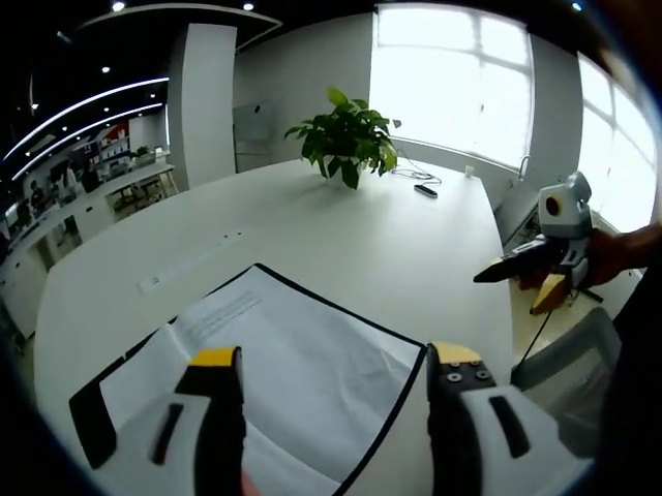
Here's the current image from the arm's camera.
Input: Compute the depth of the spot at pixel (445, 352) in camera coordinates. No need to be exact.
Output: 87 millimetres.
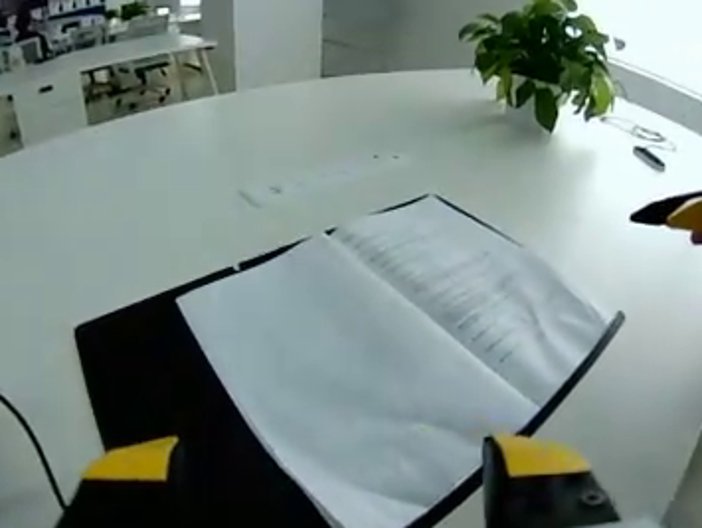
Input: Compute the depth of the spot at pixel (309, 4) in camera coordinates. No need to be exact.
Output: 2620 millimetres.
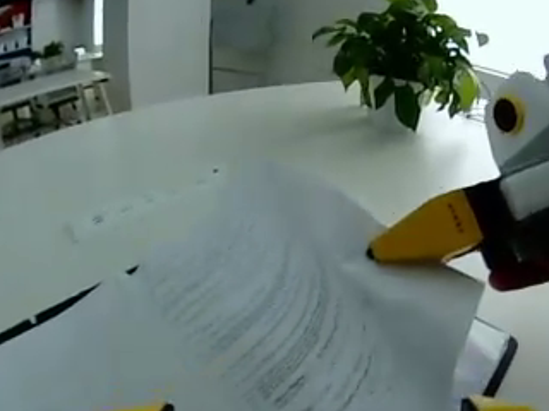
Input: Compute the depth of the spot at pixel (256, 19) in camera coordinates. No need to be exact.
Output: 2977 millimetres.
